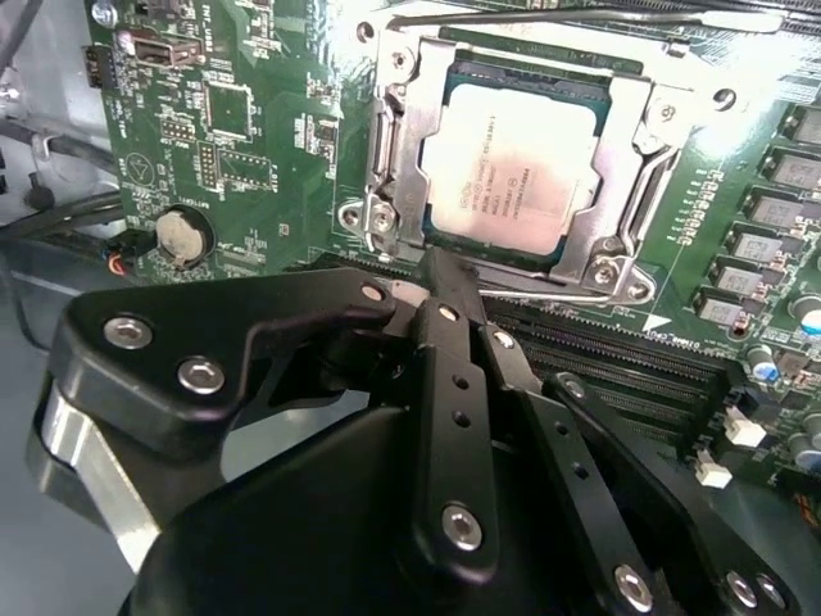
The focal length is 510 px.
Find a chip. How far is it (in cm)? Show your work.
Pixel: (511, 179)
Edge pixels: (425, 152), (596, 186)
Span in pixels = sqrt((596 - 425)^2 + (186 - 152)^2) = 174 px
True span: about 4.9 cm
Distance = focal length * true span / span in pixels = 510 * 4.9 / 174 = 14.4 cm
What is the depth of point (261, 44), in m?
0.151
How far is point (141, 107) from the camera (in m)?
0.175
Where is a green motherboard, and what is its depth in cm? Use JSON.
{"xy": [237, 102], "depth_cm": 16.3}
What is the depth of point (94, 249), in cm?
23.9
